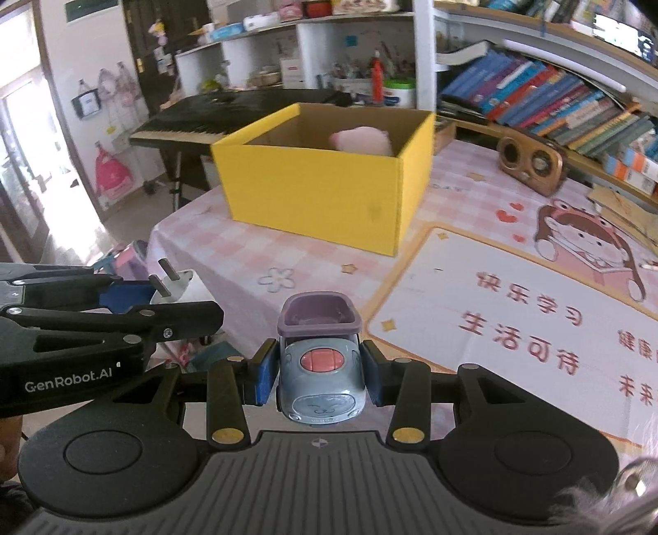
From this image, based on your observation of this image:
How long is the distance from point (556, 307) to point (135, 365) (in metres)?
0.36

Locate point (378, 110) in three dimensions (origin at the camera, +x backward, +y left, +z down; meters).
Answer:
(-0.414, -0.092, -0.246)

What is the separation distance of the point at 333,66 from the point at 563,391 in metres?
1.00

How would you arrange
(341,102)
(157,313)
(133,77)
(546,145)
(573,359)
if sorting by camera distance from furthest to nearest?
(133,77) > (341,102) > (546,145) > (573,359) > (157,313)

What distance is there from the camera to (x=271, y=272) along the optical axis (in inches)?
13.12

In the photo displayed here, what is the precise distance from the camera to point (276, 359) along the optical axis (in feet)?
0.38

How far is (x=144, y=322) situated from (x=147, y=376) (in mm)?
39

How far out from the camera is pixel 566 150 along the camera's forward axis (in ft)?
1.58

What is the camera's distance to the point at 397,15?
52.3cm

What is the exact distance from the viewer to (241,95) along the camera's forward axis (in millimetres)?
906

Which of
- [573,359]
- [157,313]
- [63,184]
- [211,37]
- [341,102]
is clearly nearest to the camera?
[157,313]

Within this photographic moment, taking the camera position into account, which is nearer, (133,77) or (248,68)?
(248,68)

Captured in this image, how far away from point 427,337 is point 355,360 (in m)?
0.16

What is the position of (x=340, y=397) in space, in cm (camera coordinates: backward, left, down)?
(-10.4, -0.8, 4.5)

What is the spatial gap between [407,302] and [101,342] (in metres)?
0.26

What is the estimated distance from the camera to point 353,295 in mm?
297

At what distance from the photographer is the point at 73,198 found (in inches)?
83.38

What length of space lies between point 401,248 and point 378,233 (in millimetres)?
40

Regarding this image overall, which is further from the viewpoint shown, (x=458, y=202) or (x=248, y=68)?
(x=248, y=68)

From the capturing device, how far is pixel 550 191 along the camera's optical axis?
391mm

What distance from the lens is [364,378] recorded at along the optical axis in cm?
11.0

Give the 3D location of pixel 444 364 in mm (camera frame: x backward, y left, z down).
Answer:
(-232, -105, 76)

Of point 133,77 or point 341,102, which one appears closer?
point 341,102
